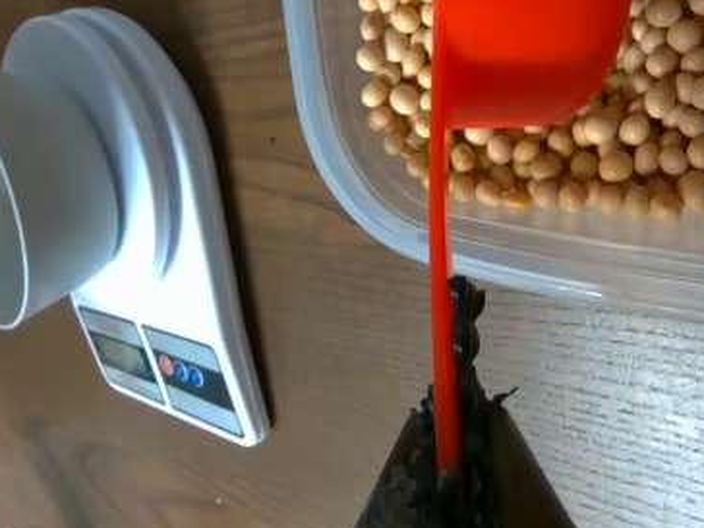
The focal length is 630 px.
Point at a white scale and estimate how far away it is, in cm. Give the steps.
Position in the image: (157, 304)
Endpoints: (77, 9), (203, 428)
Apparent span = sqrt((203 - 77)^2 + (428 - 9)^2) = 438 px
True span: about 22.1 cm
Depth = focal length * true span / apparent span = 630 * 22.1 / 438 = 31.8 cm
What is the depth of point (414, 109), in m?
0.150
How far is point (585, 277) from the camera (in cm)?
12.0
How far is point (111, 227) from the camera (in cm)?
27.9
